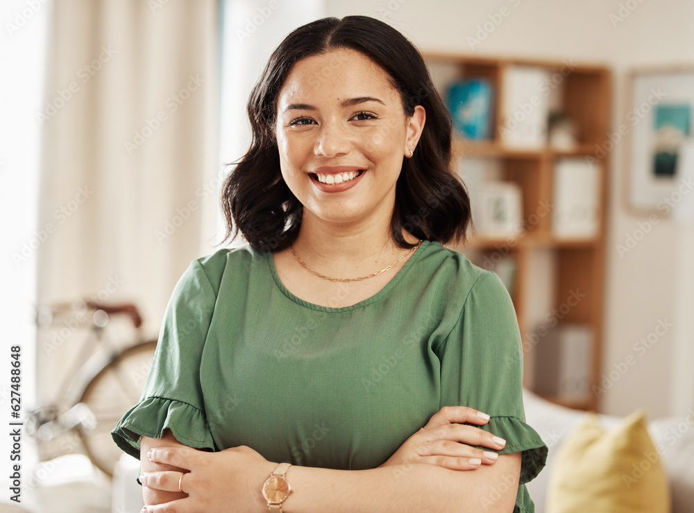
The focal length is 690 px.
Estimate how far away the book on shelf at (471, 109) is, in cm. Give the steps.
Endpoints: (471, 79), (471, 139)
Physical span ≈ 32.6 cm
Span in pixels = 139 − 79 = 60 px
Distance = focal length × physical span ÷ span in pixels = 690 × 32.6 ÷ 60 = 374.9 cm
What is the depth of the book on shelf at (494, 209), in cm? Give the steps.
Endpoints: (496, 181), (496, 237)
Physical span ≈ 31.0 cm
Span in pixels = 237 − 181 = 56 px
Distance = focal length × physical span ÷ span in pixels = 690 × 31.0 ÷ 56 = 382.0 cm
